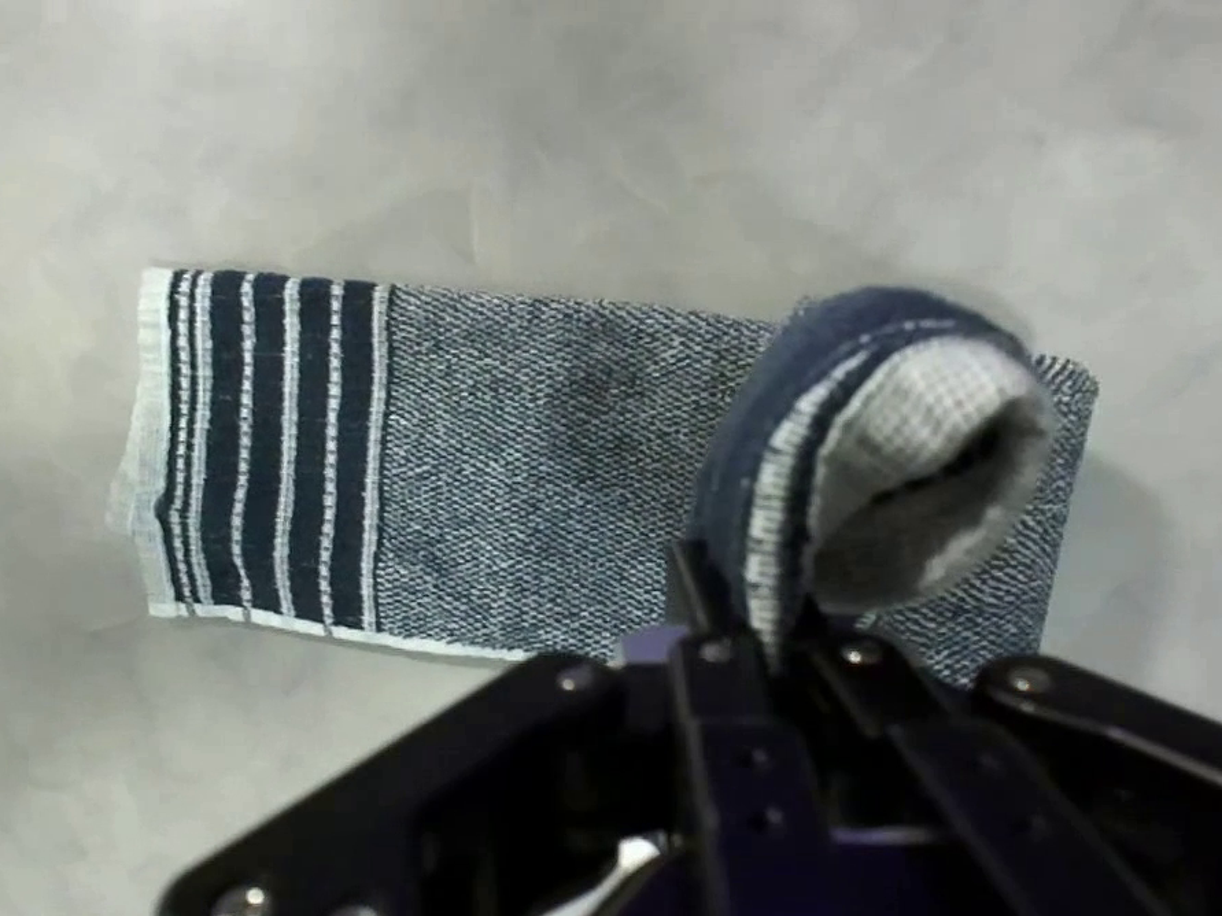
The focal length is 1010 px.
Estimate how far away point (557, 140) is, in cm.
41.3
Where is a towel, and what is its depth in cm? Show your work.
Position in the image: (539, 468)
Opposite edges: (128, 443), (1070, 495)
Span in pixels = √((1070 - 128)² + (495 - 443)²) = 943 px
Real span ≈ 39.4 cm
Depth = focal length · real span / span in pixels = 1010 · 39.4 / 943 = 42.2 cm
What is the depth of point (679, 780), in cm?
10.3
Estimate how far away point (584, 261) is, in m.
0.42
